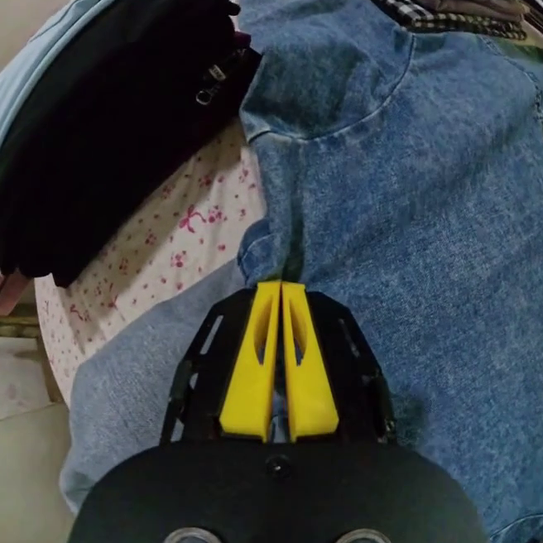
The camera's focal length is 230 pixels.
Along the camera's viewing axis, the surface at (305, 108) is 16.1 cm out.
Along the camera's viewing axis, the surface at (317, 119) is 17.1 cm out.
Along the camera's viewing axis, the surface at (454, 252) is 14.2 cm out.
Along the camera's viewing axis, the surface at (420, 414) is 13.2 cm out.
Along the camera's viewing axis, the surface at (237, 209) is 20.6 cm out.
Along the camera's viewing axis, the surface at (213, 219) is 21.2 cm out.
